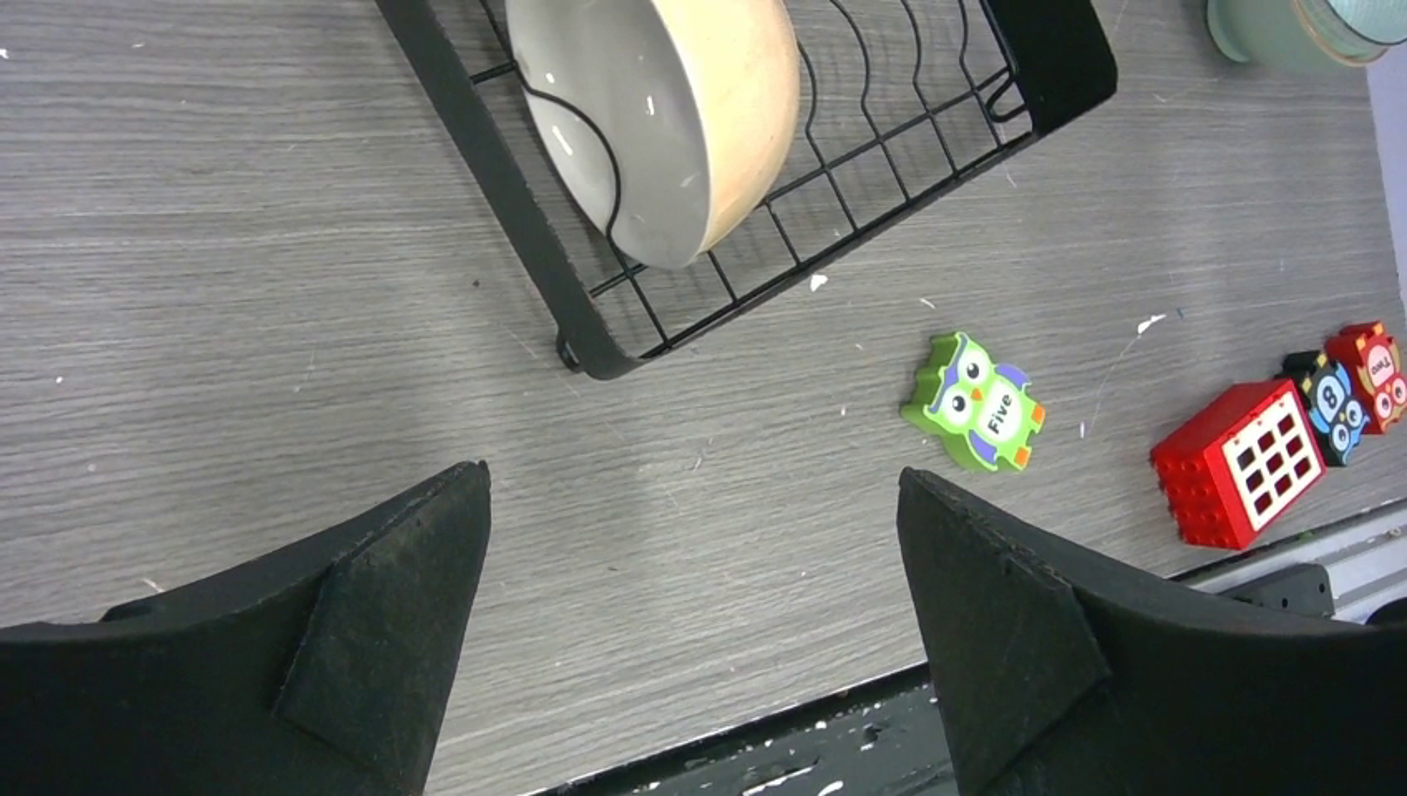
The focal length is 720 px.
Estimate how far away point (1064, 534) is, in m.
0.392
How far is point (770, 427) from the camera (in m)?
0.327
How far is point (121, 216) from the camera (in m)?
0.239
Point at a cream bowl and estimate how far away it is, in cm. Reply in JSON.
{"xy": [701, 140], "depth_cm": 19.8}
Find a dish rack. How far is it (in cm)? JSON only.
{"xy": [944, 82], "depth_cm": 36.4}
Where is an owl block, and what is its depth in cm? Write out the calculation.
Pixel: (974, 407)
Edges: (920, 370), (1027, 442)
Size in pixels = √((1027 − 920)² + (442 − 370)²) = 129 px
Physical size ≈ 6.8 cm
Distance = focal length × physical size / size in pixels = 720 × 6.8 / 129 = 38.0 cm
